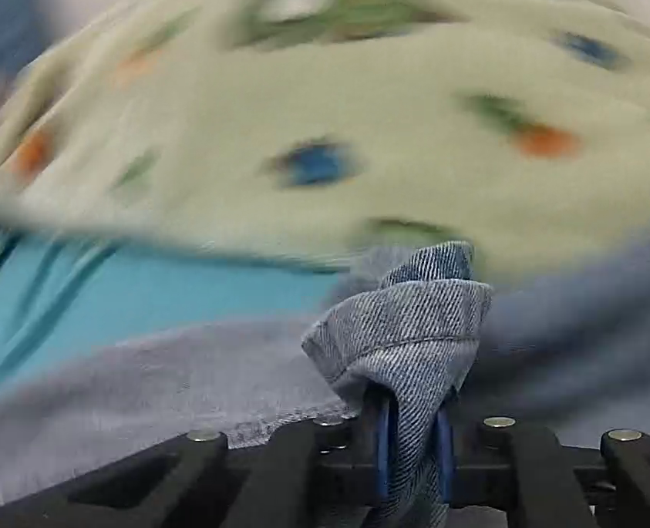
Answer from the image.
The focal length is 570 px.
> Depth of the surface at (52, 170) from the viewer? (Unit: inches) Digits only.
19.0
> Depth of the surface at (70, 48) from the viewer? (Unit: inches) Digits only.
24.7
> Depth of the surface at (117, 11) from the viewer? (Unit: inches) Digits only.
24.6
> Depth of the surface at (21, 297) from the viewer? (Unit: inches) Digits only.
17.3
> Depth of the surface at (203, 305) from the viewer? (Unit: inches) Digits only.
15.1
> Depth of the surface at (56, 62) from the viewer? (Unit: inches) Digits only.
23.6
